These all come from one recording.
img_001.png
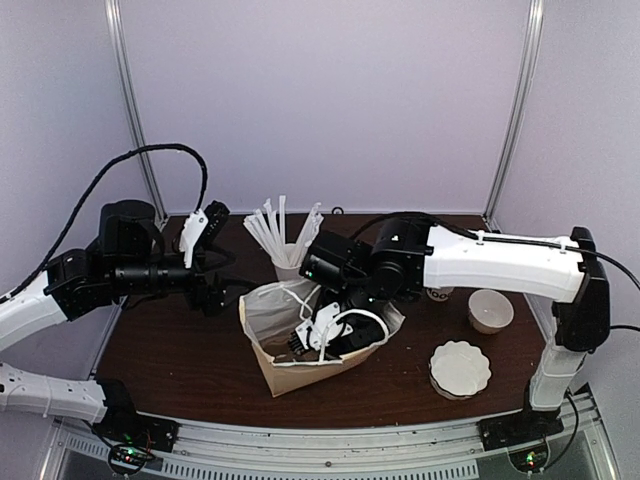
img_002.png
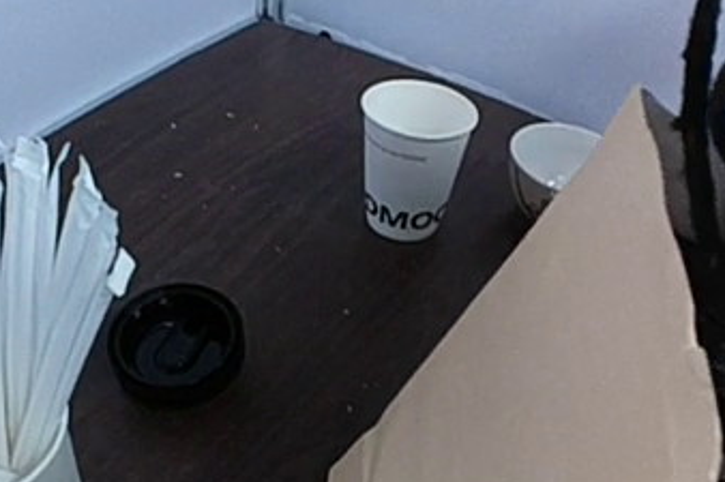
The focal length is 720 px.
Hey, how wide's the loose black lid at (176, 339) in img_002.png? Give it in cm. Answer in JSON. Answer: {"value_cm": 9.0}
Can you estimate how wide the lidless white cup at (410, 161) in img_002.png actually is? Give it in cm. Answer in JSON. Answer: {"value_cm": 7.5}
